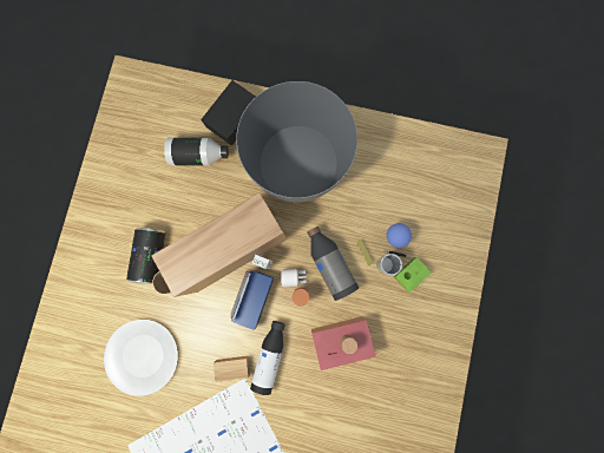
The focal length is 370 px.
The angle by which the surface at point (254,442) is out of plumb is 90°.
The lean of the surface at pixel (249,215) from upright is 90°.
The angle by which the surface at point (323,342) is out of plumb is 90°.
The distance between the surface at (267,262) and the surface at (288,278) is 0.077m.
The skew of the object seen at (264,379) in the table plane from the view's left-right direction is 75°.
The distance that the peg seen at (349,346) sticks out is 0.042m.
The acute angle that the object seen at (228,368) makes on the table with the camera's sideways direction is 7°.
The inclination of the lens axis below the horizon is 83°.
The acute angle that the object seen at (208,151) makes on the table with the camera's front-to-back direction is 85°.
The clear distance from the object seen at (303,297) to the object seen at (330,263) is 0.044m.
